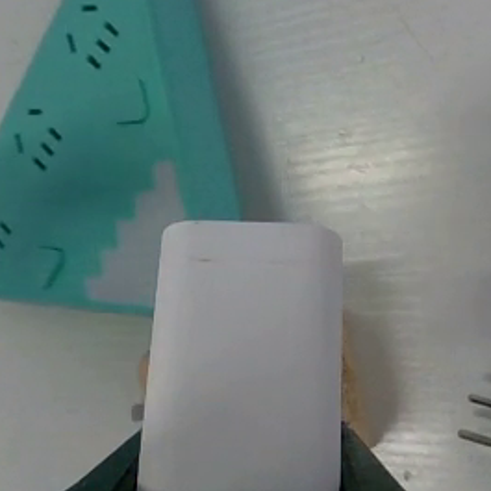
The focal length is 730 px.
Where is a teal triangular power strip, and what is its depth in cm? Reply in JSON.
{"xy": [88, 154], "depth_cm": 25.3}
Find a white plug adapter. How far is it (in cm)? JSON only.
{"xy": [236, 386], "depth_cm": 11.5}
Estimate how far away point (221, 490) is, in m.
0.111
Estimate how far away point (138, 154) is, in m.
0.241
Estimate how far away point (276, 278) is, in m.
0.121
